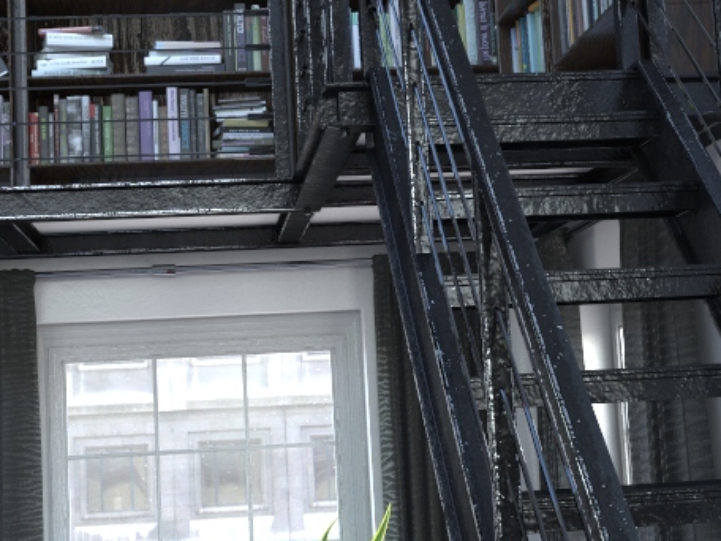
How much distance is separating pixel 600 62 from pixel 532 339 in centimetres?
218

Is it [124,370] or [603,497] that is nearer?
[603,497]

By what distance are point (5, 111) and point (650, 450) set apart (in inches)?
94.8

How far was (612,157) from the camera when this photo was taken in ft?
11.8

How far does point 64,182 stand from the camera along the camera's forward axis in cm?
489

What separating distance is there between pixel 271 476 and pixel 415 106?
285 cm

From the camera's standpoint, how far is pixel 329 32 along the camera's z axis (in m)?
2.97

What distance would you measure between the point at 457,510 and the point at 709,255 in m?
0.78

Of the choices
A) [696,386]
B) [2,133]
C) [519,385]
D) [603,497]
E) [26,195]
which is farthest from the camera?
[2,133]

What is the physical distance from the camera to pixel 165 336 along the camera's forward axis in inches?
197

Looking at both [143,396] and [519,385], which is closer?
[519,385]

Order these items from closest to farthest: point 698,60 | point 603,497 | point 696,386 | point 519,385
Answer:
point 603,497 → point 519,385 → point 696,386 → point 698,60

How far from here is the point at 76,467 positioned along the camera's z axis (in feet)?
16.2

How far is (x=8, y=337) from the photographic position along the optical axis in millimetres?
4716

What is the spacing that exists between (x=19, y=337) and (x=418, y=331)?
2.61m

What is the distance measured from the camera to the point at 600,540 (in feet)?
4.29

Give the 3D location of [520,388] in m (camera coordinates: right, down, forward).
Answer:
(0.19, 0.14, 1.68)

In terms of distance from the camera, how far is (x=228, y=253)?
4931 millimetres

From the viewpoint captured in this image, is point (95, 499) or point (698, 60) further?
point (95, 499)

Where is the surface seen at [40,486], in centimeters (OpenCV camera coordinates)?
(-108, 73, 474)

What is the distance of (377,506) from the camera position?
4.90m

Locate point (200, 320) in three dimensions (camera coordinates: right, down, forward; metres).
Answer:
(-0.57, 0.18, 5.02)

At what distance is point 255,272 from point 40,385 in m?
0.85
